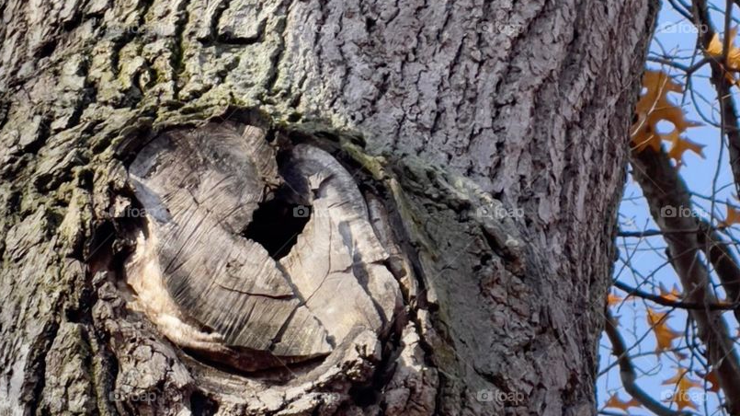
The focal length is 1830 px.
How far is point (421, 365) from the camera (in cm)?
144.0
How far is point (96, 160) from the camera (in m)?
1.534
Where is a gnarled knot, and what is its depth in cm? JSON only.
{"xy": [255, 248], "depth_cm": 149.1}
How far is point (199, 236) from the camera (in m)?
1.493
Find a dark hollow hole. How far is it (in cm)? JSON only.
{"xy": [278, 223], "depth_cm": 155.4}
